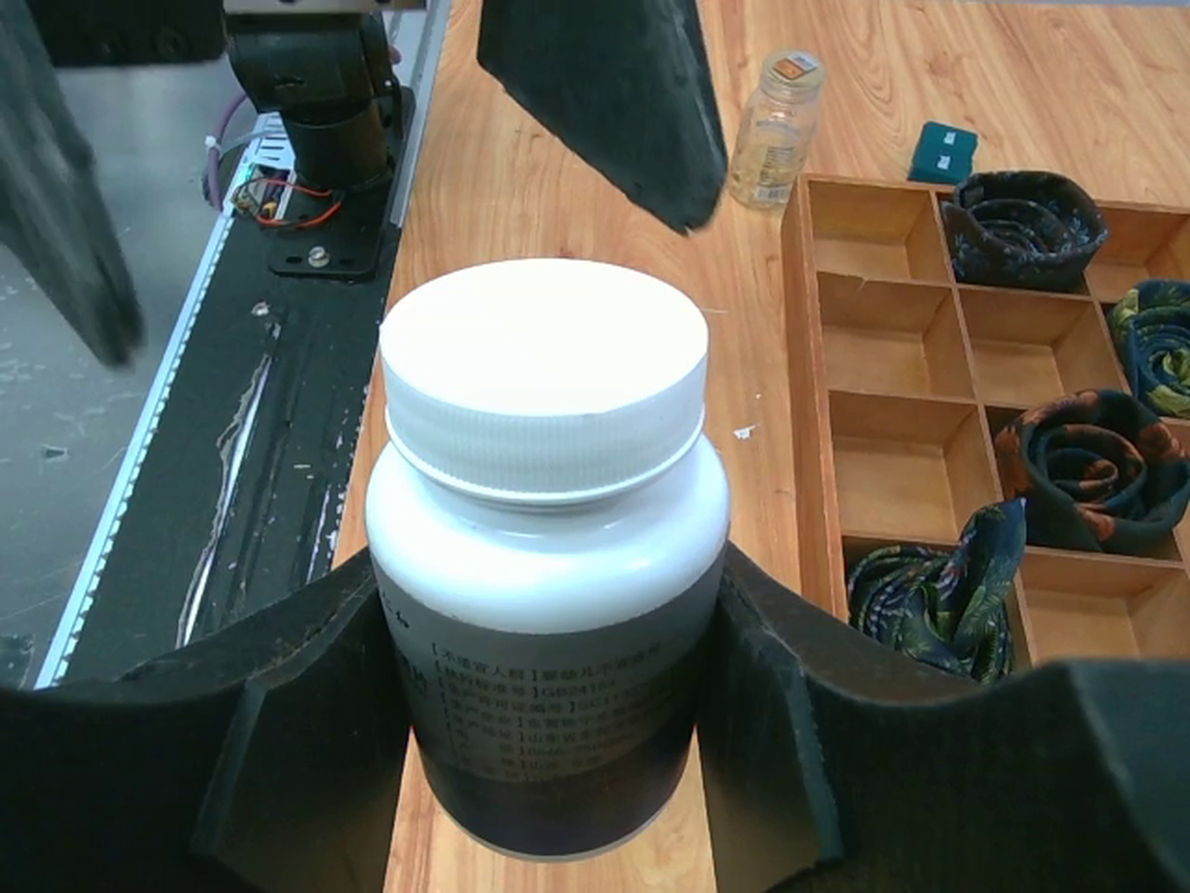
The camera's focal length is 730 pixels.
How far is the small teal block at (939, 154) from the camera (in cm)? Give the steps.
True size ≈ 4.2 cm
Edges: (914, 149), (972, 162)
Size in the image = sqrt((972 - 914)^2 + (162 - 149)^2) = 59 px
Distance from the camera = focal length * true size / size in the image = 730 * 4.2 / 59 = 52.0 cm
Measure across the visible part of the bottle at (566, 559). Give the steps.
True size ≈ 4.4 cm
Edges: (374, 559), (722, 559)
Size in the image = 722 - 374 = 348 px
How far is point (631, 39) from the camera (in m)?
0.121
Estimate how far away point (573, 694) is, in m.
0.090
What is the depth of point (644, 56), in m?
0.120
